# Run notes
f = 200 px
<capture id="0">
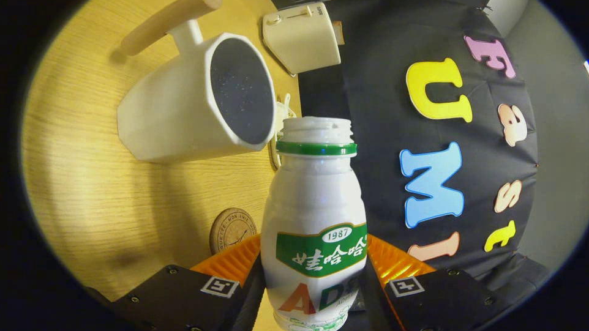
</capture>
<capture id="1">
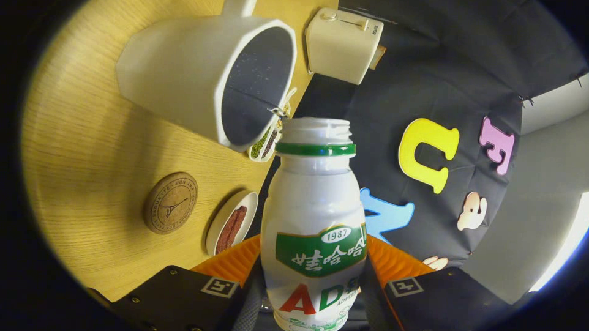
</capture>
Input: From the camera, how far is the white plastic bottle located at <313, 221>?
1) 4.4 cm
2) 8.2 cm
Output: 2) 8.2 cm
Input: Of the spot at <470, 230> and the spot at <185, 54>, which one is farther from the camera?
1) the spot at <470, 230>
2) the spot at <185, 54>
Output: 1) the spot at <470, 230>
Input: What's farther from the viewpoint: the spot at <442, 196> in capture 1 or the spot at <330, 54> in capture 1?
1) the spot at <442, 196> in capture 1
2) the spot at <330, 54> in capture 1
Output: 1) the spot at <442, 196> in capture 1
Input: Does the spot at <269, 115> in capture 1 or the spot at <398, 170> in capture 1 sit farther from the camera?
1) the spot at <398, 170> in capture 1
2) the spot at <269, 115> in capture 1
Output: 1) the spot at <398, 170> in capture 1
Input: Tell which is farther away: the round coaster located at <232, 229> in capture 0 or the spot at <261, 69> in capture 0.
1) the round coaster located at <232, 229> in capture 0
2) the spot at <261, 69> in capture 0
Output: 1) the round coaster located at <232, 229> in capture 0
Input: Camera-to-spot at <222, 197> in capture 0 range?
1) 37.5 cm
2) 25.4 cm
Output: 2) 25.4 cm
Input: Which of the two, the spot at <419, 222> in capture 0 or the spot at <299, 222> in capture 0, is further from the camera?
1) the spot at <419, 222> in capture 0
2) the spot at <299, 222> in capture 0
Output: 1) the spot at <419, 222> in capture 0
